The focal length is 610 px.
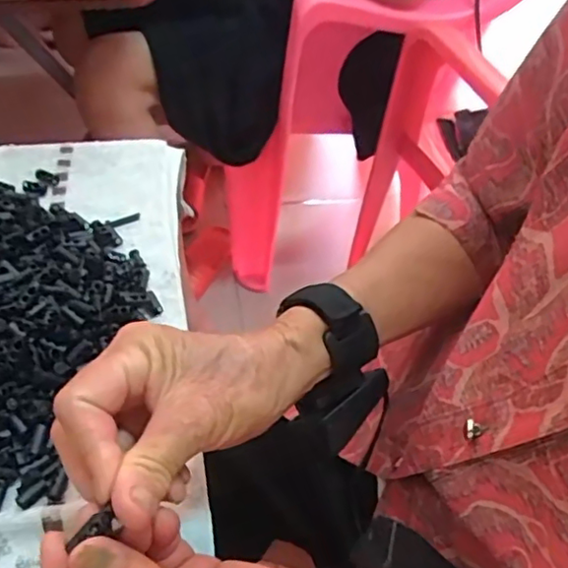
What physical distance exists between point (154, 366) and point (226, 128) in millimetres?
663

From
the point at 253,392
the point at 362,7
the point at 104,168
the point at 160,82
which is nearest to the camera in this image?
the point at 253,392

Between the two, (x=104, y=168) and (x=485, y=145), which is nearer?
(x=485, y=145)

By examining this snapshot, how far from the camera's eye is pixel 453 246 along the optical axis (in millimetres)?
375

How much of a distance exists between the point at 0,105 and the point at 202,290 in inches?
34.86

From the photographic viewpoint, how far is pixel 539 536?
10.28 inches

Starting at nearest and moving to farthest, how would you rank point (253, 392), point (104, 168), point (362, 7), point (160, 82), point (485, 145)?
point (253, 392)
point (485, 145)
point (104, 168)
point (362, 7)
point (160, 82)

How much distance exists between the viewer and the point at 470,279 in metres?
0.377

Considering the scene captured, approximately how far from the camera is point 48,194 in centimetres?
50.9

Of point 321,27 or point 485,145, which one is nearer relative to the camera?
point 485,145

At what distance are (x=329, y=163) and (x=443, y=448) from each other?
96.1 centimetres

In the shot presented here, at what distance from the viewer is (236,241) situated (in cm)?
109.6

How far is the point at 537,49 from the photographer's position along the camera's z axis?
1.166 ft

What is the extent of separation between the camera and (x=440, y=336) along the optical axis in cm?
40.0

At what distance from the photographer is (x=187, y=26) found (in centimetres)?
84.5

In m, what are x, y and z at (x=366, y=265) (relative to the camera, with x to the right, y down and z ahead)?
(0.049, -0.008, 0.366)

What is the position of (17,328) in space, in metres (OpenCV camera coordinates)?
(-0.166, 0.031, 0.381)

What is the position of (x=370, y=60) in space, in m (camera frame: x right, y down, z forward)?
(0.115, -0.284, 0.866)

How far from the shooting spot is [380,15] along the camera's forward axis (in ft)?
2.558

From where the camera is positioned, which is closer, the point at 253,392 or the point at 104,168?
the point at 253,392

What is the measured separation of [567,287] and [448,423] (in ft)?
0.297

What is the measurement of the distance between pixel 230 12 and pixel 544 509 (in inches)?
30.03

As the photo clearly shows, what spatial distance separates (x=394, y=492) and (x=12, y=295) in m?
0.270
